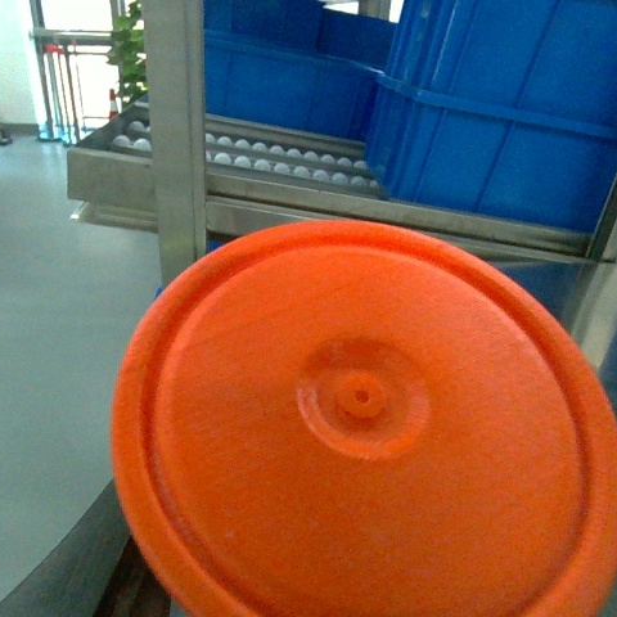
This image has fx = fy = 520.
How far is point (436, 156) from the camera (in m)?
0.764
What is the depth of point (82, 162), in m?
0.712
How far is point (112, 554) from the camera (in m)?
0.069
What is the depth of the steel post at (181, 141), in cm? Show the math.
True size ≈ 6.6 cm
Opposite edges: (151, 142), (204, 141)
Size in pixels = √((204 - 151)² + (142 - 141)²) = 53 px
Distance = focal length × true size / size in pixels = 520 × 6.6 / 53 = 64.8 cm
